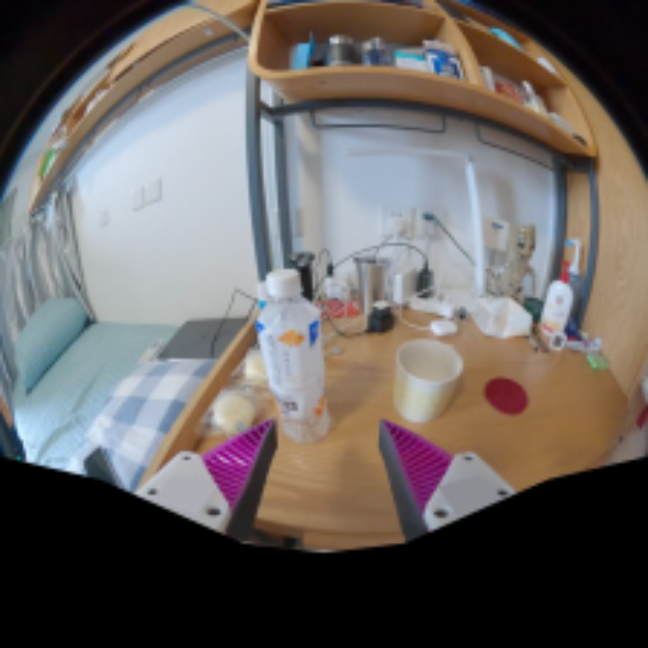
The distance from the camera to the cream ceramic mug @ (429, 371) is 34.2cm.
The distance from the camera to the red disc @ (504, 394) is 31.5cm.
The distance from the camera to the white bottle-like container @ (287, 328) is 20.1cm.
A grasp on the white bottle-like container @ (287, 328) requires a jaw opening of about 5.5cm.
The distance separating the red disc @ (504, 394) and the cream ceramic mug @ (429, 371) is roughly 14.4cm.
